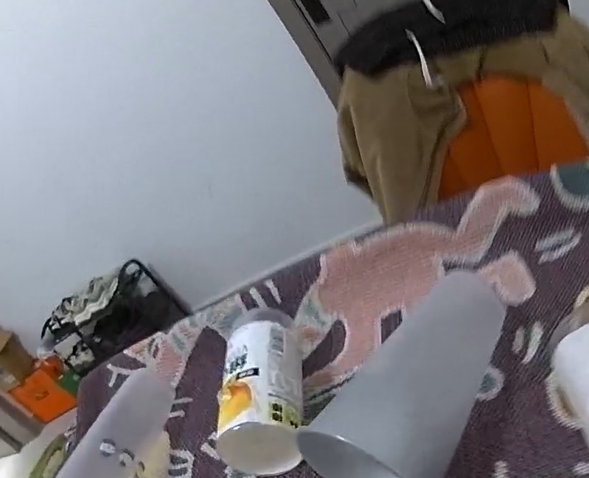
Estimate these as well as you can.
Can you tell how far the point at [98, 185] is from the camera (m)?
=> 1.73
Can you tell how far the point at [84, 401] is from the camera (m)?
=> 0.49
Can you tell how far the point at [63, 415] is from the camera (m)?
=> 2.29
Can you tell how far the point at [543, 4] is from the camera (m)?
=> 0.68
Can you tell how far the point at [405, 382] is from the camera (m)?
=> 0.22
